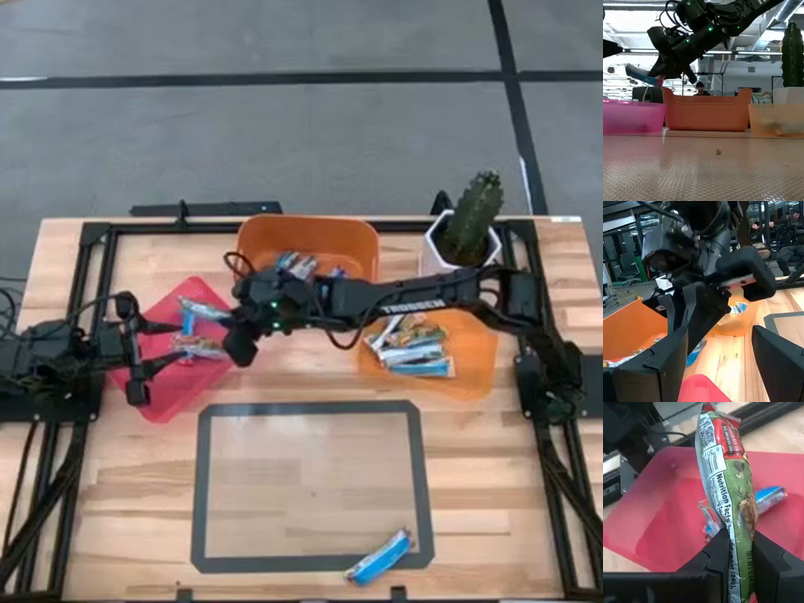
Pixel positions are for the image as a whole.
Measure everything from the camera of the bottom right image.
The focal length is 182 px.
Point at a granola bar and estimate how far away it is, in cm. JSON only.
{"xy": [727, 475], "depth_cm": 9.5}
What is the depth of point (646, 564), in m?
0.272
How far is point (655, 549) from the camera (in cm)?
28.4
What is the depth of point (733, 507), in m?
0.091
